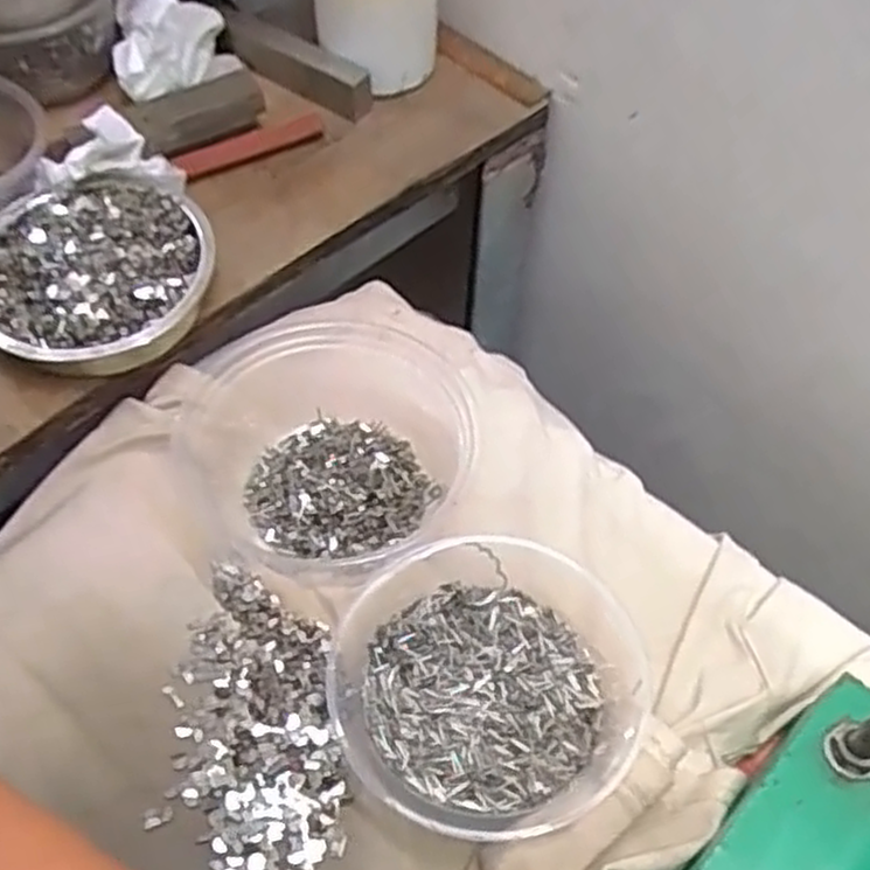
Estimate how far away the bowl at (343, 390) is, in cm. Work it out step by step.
Opposite edges: (181, 448), (474, 448)
True size ≈ 14.4 cm
Size in pixels = 474 - 181 = 293 px
Focal length ≈ 930 px
Depth = focal length × true size / size in pixels = 930 × 14.4 / 293 = 45.7 cm
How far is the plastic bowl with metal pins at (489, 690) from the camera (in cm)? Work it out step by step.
Opposite edges: (327, 690), (650, 690)
True size ≈ 13.5 cm
Size in pixels = 650 - 327 = 323 px
Depth = focal length × true size / size in pixels = 930 × 13.5 / 323 = 38.9 cm
